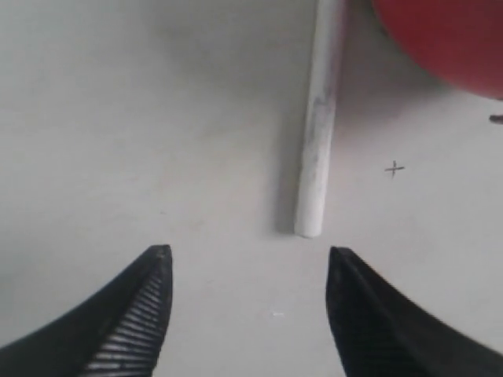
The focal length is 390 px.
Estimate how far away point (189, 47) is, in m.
0.188
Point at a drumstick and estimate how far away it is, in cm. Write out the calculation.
Position in the image: (331, 15)
Endpoints: (306, 116), (333, 119)
Apparent span = √((333 − 306)² + (119 − 116)²) = 27 px
Actual span ≈ 1.4 cm
Depth = focal length × actual span / apparent span = 390 × 1.4 / 27 = 20.2 cm
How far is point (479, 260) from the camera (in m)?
0.215
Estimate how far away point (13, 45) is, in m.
0.188
